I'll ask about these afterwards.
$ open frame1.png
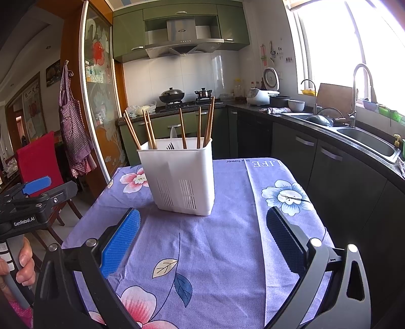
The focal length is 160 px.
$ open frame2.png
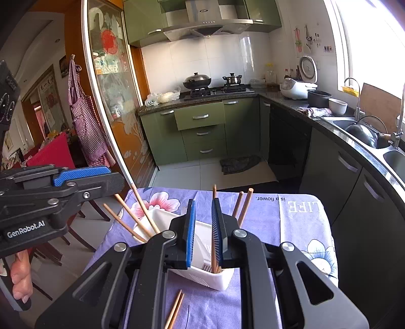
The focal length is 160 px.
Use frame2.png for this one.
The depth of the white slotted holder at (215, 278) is 153 millimetres.
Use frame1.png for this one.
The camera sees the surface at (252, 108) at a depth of 1247 millimetres.
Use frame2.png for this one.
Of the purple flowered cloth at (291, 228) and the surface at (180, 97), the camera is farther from the surface at (180, 97).
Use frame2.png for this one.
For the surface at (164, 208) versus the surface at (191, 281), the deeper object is the surface at (164, 208).
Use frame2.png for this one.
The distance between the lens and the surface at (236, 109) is 1479 millimetres.
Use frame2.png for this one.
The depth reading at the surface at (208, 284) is 208 millimetres.
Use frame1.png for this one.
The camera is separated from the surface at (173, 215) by 335 millimetres.
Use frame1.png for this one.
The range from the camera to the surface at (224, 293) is 170 millimetres.
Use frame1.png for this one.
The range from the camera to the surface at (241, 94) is 2116 millimetres.
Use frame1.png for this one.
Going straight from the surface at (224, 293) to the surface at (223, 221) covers 156 millimetres.
